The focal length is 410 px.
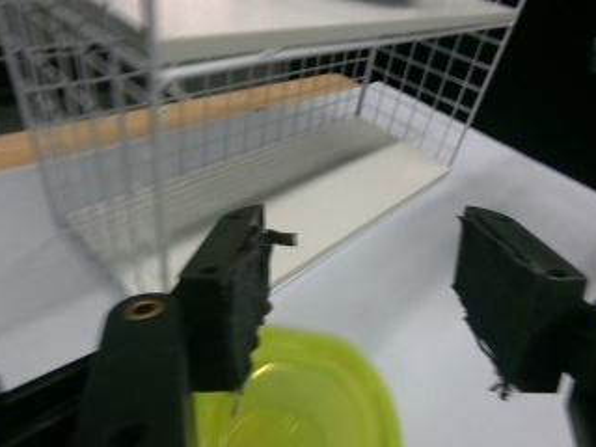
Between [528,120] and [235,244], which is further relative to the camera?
[528,120]

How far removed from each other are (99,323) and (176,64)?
0.20 meters

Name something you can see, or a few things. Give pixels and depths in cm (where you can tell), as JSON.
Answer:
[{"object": "white wire rack", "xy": [304, 121]}, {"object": "pale table sheet", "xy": [45, 270], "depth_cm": 31.0}]

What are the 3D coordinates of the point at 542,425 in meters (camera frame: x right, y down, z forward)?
(0.171, 0.141, 0.268)

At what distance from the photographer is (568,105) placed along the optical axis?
97.1 cm

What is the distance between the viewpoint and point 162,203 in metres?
0.19

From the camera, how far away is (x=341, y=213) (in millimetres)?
395

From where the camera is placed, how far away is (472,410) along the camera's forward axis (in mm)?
270

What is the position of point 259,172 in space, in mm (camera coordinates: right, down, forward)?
(-39, -53, 425)

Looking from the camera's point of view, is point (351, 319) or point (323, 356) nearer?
point (323, 356)

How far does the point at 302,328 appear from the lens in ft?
0.99

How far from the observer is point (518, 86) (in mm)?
1012

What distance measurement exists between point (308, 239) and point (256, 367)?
162mm

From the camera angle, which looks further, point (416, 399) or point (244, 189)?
point (244, 189)

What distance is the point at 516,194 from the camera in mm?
503

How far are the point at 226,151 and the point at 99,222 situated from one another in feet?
0.48

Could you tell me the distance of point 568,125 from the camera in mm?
993

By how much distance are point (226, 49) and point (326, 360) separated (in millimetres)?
161
